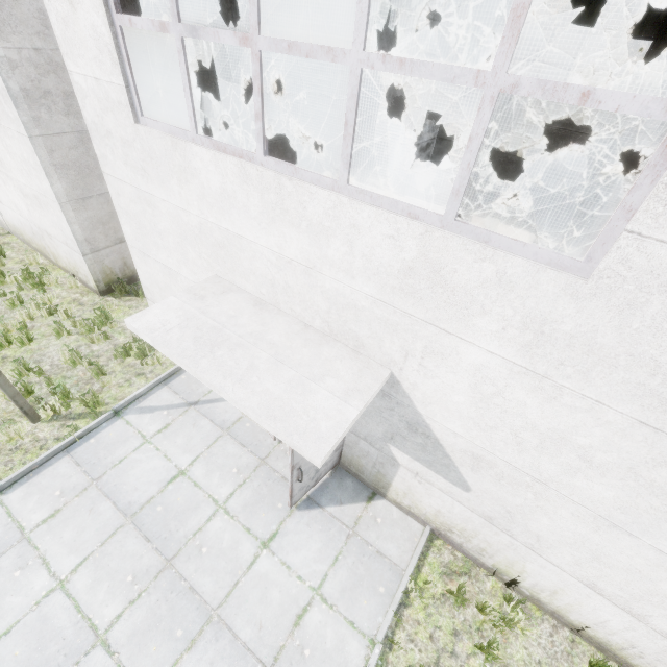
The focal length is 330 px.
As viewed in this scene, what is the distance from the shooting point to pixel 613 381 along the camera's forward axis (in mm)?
2744

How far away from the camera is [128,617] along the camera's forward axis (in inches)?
177

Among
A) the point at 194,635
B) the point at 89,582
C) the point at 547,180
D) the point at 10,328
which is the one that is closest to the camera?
the point at 194,635

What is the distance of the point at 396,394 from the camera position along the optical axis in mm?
4348

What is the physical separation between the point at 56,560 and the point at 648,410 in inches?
293

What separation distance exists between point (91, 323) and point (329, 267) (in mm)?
7246

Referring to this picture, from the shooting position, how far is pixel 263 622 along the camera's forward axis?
4.59 m

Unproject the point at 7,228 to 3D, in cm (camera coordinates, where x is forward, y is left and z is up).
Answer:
(1117, 1091, 351)

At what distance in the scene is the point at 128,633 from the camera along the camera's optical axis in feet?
14.4

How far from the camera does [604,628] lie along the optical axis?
4.40 metres

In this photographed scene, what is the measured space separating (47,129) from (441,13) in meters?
13.3

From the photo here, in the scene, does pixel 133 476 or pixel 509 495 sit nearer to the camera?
pixel 509 495

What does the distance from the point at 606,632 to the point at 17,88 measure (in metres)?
12.9

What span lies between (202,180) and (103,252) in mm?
6238

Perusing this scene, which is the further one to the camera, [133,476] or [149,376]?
[149,376]

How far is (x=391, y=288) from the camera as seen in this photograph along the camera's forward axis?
11.6ft

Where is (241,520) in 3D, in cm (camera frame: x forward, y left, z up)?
(550, 152, -309)

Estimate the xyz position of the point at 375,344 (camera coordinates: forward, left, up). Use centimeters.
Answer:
(409, -52, -13)

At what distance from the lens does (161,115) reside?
5.87 metres

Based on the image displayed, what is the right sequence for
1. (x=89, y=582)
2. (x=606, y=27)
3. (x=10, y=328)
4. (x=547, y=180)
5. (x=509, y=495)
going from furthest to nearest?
(x=547, y=180) > (x=606, y=27) > (x=10, y=328) > (x=89, y=582) > (x=509, y=495)

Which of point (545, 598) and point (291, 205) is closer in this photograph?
point (291, 205)

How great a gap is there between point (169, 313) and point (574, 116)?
57.6 ft

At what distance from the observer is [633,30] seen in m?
11.8
